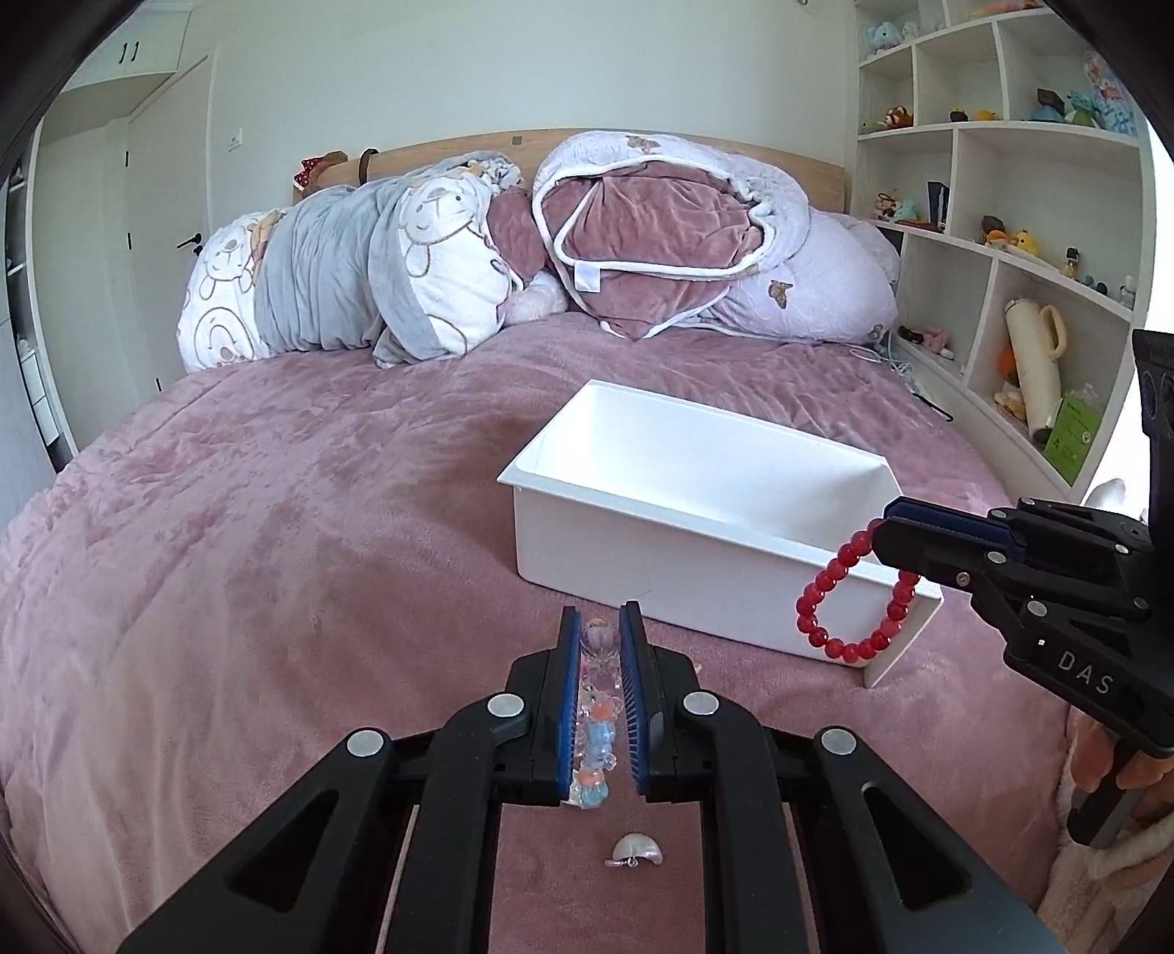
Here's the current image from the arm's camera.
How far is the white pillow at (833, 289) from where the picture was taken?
80.5cm.

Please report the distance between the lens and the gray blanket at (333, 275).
71.8cm.

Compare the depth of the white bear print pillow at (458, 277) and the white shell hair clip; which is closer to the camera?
The white shell hair clip.

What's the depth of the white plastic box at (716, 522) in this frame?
25.1cm.

